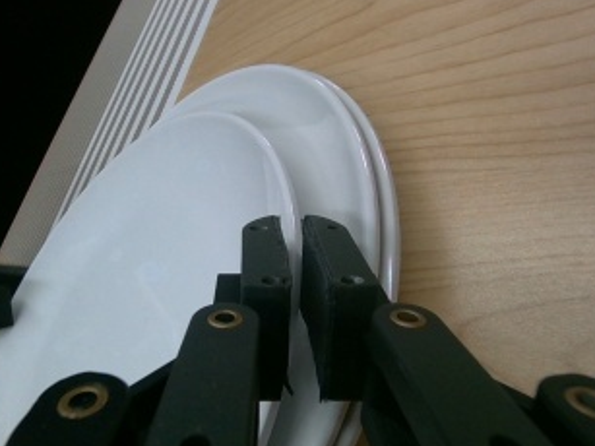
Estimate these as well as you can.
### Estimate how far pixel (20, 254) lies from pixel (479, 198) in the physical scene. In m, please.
I'd say 0.443 m.

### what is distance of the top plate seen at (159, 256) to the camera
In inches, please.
7.4 in or so.

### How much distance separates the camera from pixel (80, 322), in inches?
It's roughly 8.1 in from the lens.

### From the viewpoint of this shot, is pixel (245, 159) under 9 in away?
Yes.

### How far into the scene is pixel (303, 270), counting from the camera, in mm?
It's about 95 mm away.

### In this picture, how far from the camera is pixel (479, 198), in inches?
Depth: 4.6 in.

